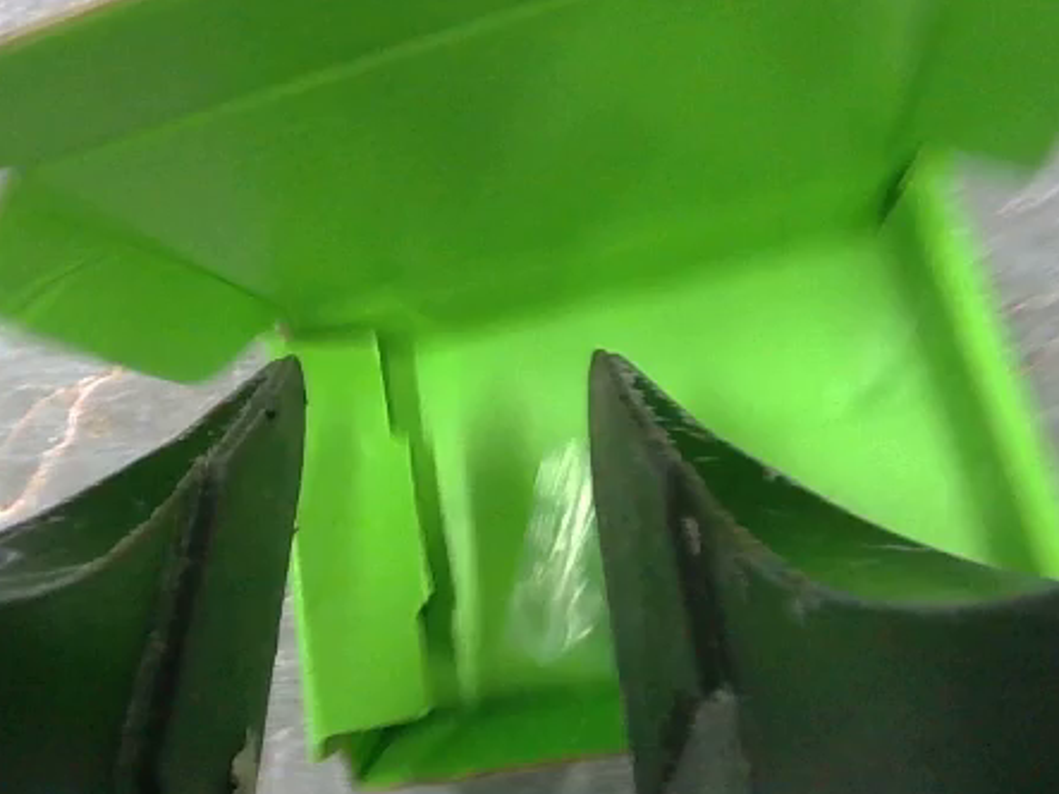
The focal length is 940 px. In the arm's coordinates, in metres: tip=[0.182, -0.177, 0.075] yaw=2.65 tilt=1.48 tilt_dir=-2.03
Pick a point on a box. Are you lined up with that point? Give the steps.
Box: at (629, 87)
Spot straight below the gripper: (539, 509)
Offset right in the picture ≈ 0.037 m
Offset up in the picture ≈ 0.028 m
Picture right, in the arm's axes = (cos(yaw), sin(yaw)) = (cos(2.65), sin(2.65)) = (-0.882, 0.472)
Picture up, in the arm's axes = (-sin(yaw), cos(yaw)) = (-0.472, -0.882)
Move = offset right × picture right + offset up × picture up = 0.037 × (-0.882, 0.472) + 0.028 × (-0.472, -0.882) = (-0.046, -0.007) m
Target = tip + move = (0.182, -0.177) + (-0.046, -0.007) = (0.136, -0.184) m
Length of the move = √((-0.046)² + (-0.007)²) = 0.047 m
Lined up (within 0.02 m)? 0.047 ≥ 0.02, so no
